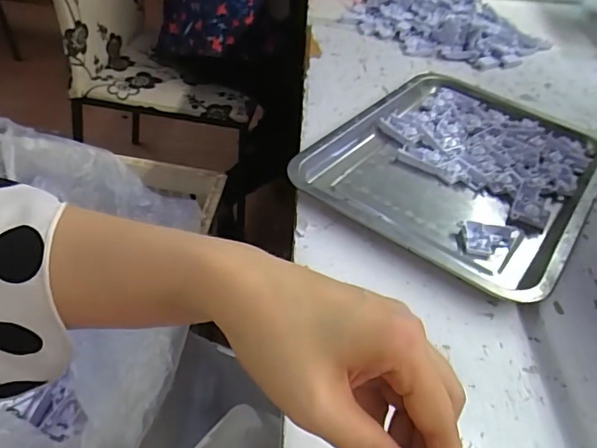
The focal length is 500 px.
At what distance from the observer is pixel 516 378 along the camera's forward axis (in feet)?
1.19

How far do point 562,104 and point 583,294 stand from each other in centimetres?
39.0

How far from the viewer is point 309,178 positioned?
48.5 cm

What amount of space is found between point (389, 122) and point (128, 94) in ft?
2.61

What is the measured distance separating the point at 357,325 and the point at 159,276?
0.318 feet

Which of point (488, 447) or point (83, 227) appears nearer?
point (83, 227)

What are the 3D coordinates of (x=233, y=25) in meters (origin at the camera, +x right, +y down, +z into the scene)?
(-0.154, -0.468, 1.158)

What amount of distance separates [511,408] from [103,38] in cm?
123.0

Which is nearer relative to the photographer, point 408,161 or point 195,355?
point 408,161

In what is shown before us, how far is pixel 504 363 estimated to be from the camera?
0.37 metres

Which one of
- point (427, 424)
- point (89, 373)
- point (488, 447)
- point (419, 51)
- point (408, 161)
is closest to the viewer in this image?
point (427, 424)

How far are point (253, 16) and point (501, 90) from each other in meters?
0.66

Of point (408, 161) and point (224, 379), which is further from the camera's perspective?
point (224, 379)

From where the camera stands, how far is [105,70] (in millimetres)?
1226

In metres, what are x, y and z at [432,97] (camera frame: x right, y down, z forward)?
(0.177, -0.168, 0.651)

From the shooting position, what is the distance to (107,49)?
124.4cm

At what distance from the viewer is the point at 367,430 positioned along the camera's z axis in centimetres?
20.4

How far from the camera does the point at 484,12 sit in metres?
0.85

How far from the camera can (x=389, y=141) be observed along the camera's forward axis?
0.58 m

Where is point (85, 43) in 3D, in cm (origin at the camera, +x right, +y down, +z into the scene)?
(-49.4, -41.9, 114.5)

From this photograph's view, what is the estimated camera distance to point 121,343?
26.96 inches

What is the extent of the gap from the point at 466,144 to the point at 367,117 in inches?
4.67

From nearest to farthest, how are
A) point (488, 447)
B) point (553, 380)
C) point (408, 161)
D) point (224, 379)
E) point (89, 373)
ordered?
point (488, 447) → point (553, 380) → point (408, 161) → point (89, 373) → point (224, 379)
